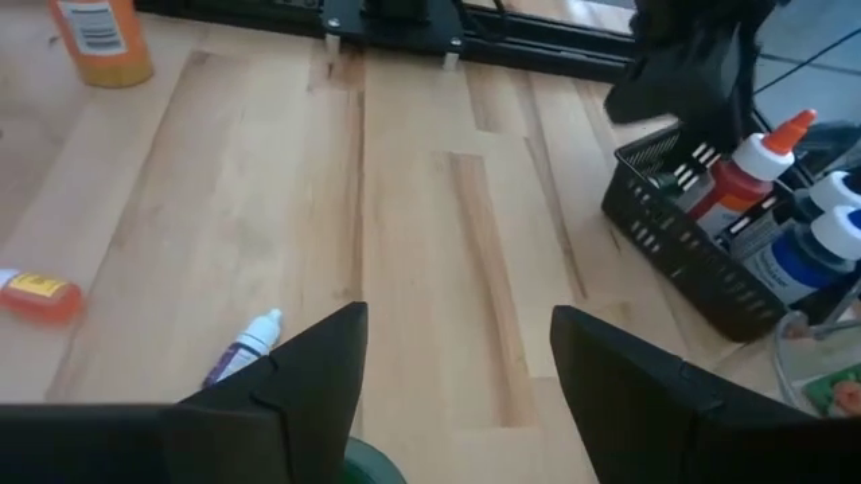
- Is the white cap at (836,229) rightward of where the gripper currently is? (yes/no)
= Yes.
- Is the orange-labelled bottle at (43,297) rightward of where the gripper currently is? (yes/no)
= No.
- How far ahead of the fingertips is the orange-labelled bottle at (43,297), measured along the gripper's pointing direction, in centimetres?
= 8.0
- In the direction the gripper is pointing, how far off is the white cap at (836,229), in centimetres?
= 11.9
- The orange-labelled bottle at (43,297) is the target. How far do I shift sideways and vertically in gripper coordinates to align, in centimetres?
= left: 18.5 and down: 3.6
